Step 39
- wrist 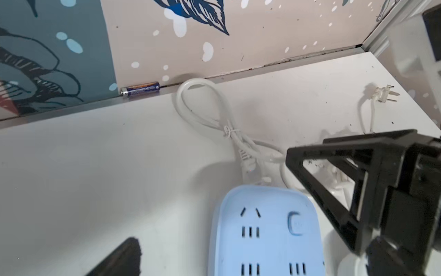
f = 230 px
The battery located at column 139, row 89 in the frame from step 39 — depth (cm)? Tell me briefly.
Estimated at 29.5 centimetres.

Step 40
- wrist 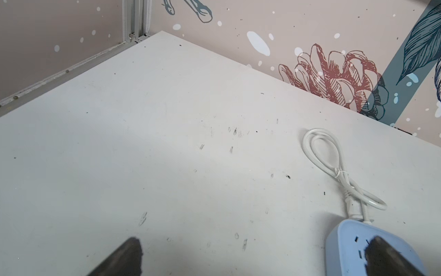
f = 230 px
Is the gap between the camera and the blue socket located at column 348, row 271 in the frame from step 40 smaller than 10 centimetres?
No

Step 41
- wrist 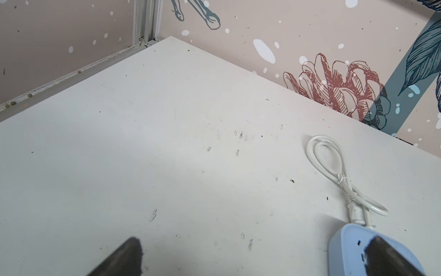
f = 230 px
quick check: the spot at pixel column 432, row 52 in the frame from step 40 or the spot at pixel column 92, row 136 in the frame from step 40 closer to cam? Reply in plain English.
The spot at pixel column 92, row 136 in the frame from step 40, it seems.

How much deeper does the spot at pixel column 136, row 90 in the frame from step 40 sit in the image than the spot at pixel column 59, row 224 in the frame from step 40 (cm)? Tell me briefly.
14.0 centimetres more distance.

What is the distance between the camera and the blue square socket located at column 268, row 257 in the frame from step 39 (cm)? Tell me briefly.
Close to 19.4 centimetres.

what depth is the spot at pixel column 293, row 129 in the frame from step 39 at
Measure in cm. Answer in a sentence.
It's roughly 31.1 centimetres from the lens.

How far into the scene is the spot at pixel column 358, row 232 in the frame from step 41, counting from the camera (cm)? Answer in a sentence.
It's about 24.1 centimetres away.

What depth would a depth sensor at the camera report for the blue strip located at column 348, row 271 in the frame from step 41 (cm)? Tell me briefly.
21.0 centimetres, roughly.

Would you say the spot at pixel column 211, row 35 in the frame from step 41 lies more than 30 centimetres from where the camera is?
Yes

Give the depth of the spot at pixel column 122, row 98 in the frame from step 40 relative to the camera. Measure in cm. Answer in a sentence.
I'd say 34.2 centimetres.

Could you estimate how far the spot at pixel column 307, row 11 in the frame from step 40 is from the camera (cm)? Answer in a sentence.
I'd say 43.2 centimetres.

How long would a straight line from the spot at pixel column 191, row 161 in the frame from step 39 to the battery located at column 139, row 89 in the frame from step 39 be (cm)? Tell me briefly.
~11.1 centimetres

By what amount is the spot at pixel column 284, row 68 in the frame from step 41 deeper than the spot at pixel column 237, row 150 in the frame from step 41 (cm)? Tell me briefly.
Roughly 18.5 centimetres farther from the camera.

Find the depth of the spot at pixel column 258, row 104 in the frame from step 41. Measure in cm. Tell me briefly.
About 43.0 centimetres.

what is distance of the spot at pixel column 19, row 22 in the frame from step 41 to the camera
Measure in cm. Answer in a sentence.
I'd estimate 32.5 centimetres.

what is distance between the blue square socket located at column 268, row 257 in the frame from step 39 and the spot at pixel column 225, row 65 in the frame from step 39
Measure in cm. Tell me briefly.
About 24.7 centimetres.

